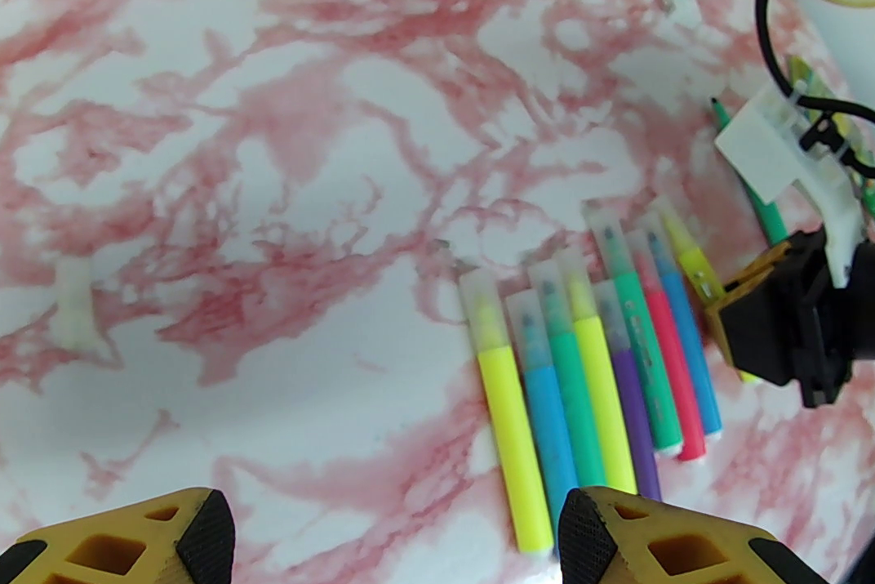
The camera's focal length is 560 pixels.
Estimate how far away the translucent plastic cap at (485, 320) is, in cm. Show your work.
True span ≈ 3.6 cm
Endpoints: (473, 270), (493, 348)
Apparent span = √((493 - 473)² + (348 - 270)²) = 81 px
Depth = focal length × true span / apparent span = 560 × 3.6 / 81 = 24.9 cm
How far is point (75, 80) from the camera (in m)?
0.231
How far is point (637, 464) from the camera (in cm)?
23.1
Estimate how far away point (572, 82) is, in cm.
31.1
